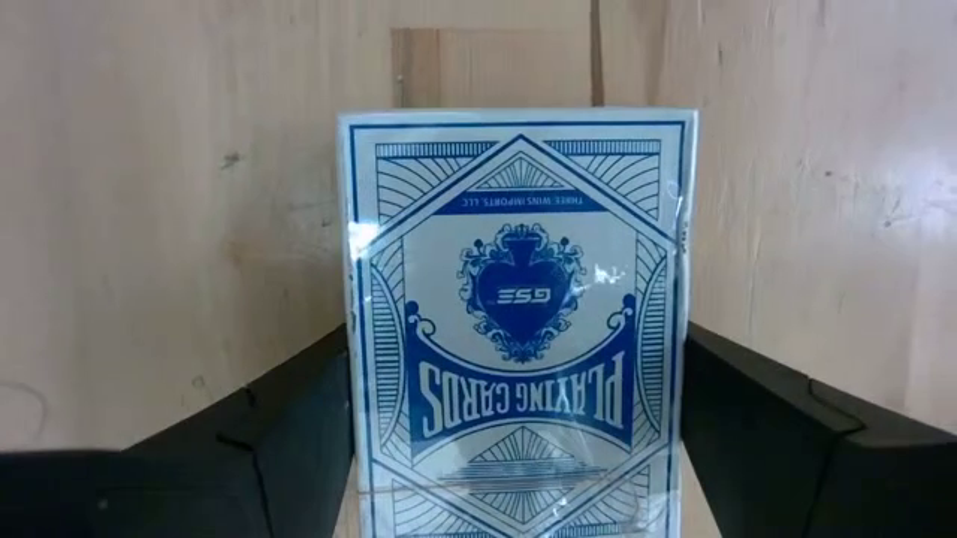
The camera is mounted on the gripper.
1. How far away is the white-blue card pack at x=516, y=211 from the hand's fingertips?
I'd put it at 38 mm.
